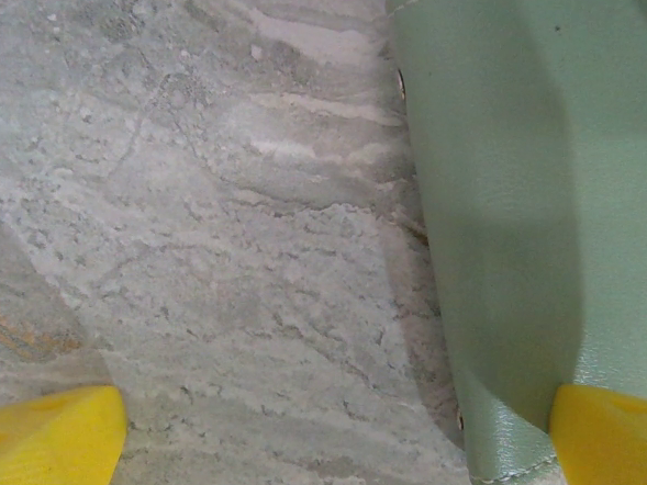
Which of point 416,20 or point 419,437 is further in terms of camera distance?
point 419,437

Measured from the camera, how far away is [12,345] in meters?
0.091

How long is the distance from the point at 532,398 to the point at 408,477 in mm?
36

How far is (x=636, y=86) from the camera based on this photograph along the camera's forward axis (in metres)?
0.084

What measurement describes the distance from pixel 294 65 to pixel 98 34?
4.1 centimetres

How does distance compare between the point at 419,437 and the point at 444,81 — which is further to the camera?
the point at 419,437

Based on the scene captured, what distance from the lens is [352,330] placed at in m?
0.097

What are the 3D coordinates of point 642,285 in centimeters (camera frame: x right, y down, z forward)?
(6.6, 0.9, 8.8)

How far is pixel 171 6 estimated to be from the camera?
0.293ft

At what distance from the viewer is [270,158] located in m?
0.093

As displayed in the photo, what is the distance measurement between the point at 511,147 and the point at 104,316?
90mm

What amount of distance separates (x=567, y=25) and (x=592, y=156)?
0.083ft

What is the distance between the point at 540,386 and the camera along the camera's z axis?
0.088 meters

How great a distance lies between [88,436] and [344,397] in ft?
0.172

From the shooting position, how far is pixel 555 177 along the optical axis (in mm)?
82

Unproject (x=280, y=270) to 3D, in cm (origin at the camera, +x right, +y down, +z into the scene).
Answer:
(-0.9, 0.6, 9.5)

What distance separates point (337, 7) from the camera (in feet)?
0.303

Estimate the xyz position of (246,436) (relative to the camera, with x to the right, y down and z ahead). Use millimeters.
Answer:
(-17, 44, 97)

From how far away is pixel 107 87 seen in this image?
8.9 cm
